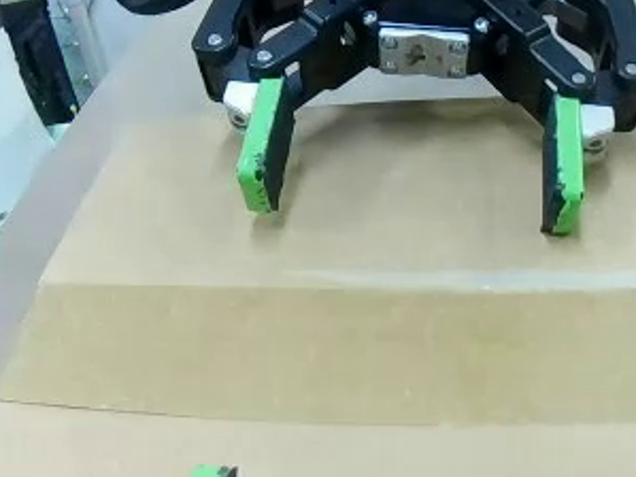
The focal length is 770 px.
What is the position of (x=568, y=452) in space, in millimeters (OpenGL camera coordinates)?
(55, -47, -158)

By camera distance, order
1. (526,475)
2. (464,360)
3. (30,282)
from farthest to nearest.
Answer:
(30,282)
(464,360)
(526,475)

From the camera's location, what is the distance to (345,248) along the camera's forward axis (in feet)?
0.772

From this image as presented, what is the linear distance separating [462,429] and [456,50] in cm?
13.4

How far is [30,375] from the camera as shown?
0.210 meters

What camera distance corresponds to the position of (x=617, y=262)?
211 mm

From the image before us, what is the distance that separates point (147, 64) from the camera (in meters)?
0.608

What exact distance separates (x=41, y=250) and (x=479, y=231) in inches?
11.53

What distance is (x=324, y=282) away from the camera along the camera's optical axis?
8.83 inches

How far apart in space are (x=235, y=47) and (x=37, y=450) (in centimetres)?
14.5

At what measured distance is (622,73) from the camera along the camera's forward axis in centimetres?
22.8

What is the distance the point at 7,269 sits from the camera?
1.397ft

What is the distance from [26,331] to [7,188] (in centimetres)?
49.2

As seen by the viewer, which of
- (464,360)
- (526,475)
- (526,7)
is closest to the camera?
(526,475)

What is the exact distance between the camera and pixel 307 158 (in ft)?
0.910

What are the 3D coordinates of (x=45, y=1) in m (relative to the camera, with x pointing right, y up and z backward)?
(-0.764, 0.649, -1.973)

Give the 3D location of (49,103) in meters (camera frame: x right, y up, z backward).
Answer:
(-0.736, 0.365, -1.993)

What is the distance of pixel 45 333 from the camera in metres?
0.223

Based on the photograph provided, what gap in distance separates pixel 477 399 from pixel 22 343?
0.444 ft

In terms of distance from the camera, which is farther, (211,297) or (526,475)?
(211,297)

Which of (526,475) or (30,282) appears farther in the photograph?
(30,282)

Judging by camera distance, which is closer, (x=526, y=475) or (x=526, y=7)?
(x=526, y=475)

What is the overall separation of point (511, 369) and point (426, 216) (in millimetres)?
69
